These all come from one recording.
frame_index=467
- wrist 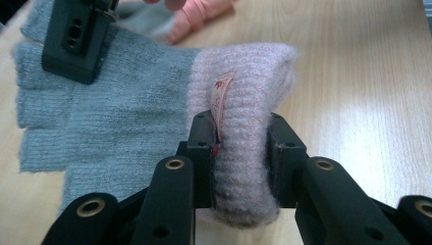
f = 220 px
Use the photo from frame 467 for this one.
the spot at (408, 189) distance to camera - 14.9 centimeters
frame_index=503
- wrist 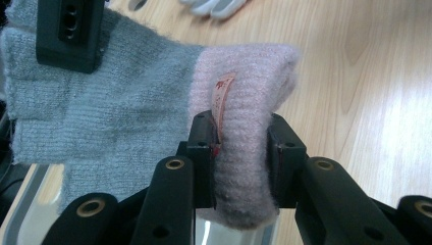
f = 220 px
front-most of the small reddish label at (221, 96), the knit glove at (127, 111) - the small reddish label
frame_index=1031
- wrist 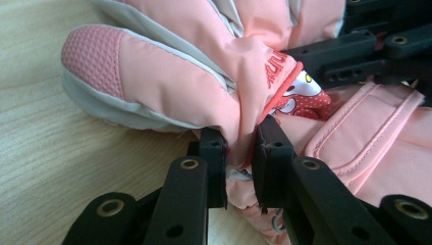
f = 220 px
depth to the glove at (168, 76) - 7.5 centimeters
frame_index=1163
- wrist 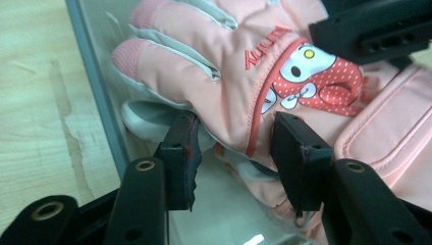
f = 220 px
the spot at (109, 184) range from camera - 17.2 centimeters
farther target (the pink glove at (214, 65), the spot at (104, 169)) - the spot at (104, 169)
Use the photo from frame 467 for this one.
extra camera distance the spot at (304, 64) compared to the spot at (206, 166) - 13.8 centimeters
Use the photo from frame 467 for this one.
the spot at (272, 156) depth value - 8.4 centimeters
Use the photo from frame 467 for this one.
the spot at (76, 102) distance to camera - 15.5 centimeters
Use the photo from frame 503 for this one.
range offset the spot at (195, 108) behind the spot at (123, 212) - 5.2 centimeters
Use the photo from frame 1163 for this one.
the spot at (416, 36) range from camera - 8.3 centimeters
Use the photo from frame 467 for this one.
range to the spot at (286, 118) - 19.2 centimeters
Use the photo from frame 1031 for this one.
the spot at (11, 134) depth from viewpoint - 9.5 centimeters
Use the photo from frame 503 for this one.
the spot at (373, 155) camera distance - 20.9 centimeters
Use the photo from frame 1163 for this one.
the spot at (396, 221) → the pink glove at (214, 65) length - 7.9 centimeters
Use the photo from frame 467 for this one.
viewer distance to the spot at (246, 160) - 8.5 centimeters
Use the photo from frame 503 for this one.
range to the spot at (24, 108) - 10.8 centimeters
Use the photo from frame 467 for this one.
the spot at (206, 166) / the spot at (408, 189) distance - 15.6 centimeters
